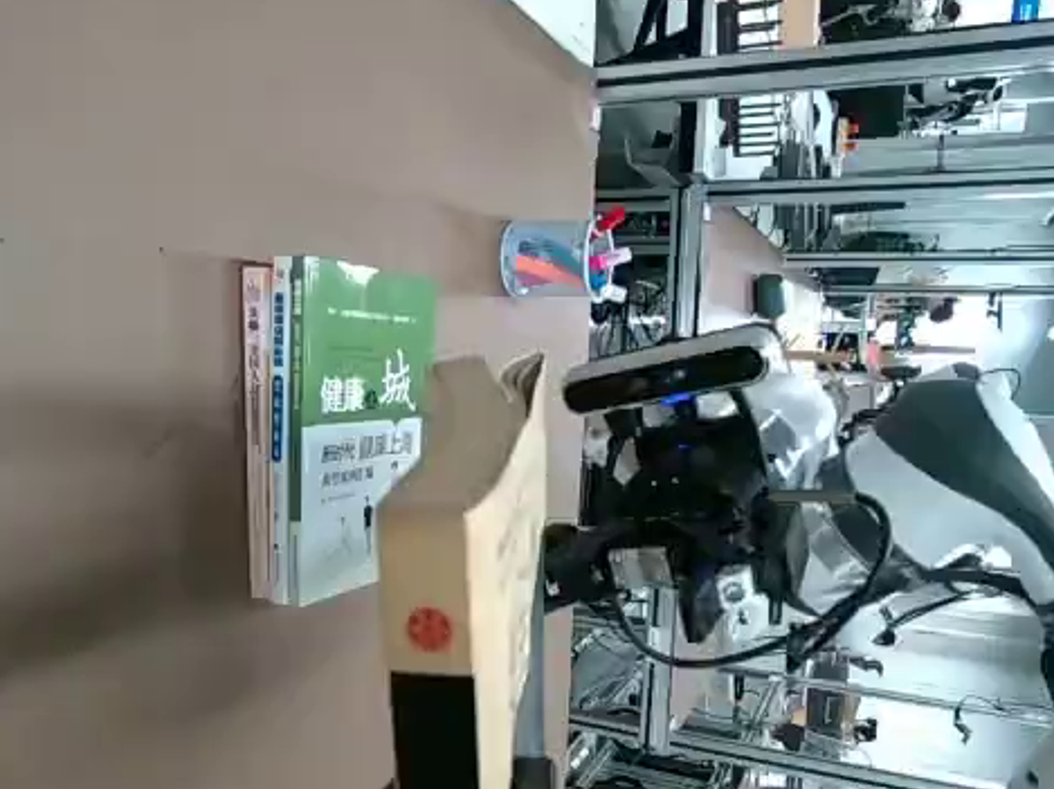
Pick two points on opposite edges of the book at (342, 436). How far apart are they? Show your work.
Actual size ≈ 23.7 cm
Edge pixels: (330, 596), (356, 266)
Size in pixels = sqrt((356 - 330)^2 + (596 - 266)^2) = 331 px
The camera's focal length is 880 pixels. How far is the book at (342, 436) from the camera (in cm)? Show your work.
Depth = focal length * actual size / size in pixels = 880 * 23.7 / 331 = 63.0 cm
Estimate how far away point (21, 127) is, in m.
0.425
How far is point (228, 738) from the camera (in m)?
0.610
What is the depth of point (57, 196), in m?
0.447
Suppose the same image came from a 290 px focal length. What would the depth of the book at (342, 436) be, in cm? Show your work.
Depth = focal length * actual size / size in pixels = 290 * 23.7 / 331 = 20.8 cm
